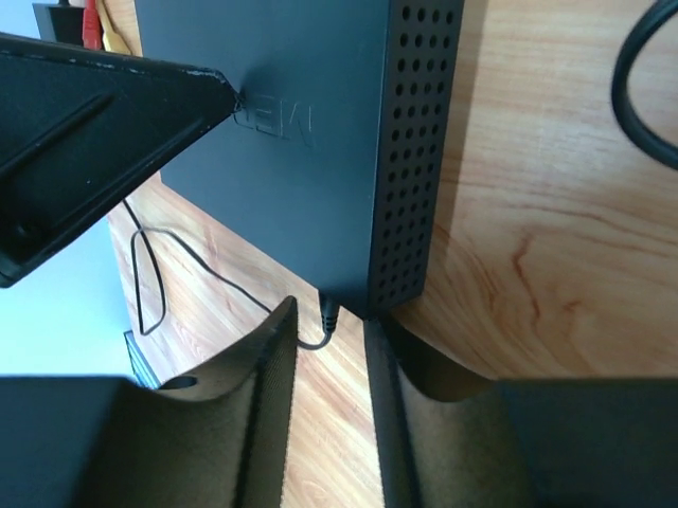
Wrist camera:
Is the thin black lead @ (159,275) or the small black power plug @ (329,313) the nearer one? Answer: the small black power plug
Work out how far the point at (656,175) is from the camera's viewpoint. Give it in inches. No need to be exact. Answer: 3 in
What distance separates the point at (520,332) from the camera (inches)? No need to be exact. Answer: 4 in
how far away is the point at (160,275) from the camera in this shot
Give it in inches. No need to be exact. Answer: 15 in
